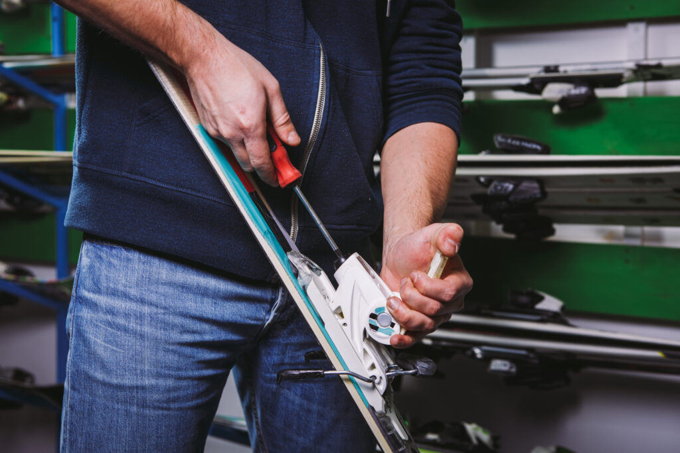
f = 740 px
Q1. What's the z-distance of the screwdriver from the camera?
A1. It's roughly 678 millimeters from the lens.

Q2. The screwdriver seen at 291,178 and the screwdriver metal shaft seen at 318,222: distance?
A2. Estimated: 65 millimeters.

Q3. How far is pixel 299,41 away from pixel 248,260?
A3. Straight line: 219 millimeters.

